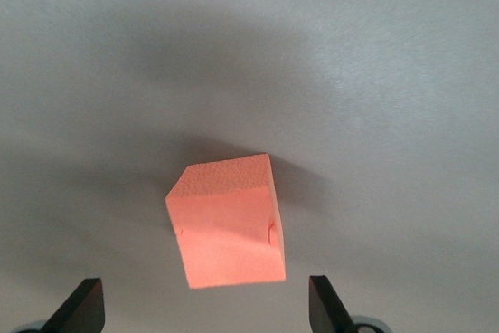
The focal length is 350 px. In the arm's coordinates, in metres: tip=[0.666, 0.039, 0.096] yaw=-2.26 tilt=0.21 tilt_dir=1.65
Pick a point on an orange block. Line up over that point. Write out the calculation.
Orange block: pixel (222, 204)
Going straight down, the gripper lands at: (219, 245)
Error right in the image ≈ 0.002 m
Error up in the image ≈ 0.025 m
Image right, in the arm's axes = (cos(yaw), sin(yaw)) = (cos(-2.26), sin(-2.26)) = (-0.636, -0.772)
Image up, in the arm's axes = (-sin(yaw), cos(yaw)) = (0.772, -0.636)
Move = error right · image right + error up · image up = 0.002 · (-0.636, -0.772) + 0.025 · (0.772, -0.636) = (0.018, -0.017) m
Target = tip + move = (0.666, 0.039) + (0.018, -0.017) = (0.684, 0.022) m
Length of the move = √(0.018² + (-0.017)²) = 0.025 m
Lined up before moving (within 0.02 m)? 0.025 ≥ 0.02, so no
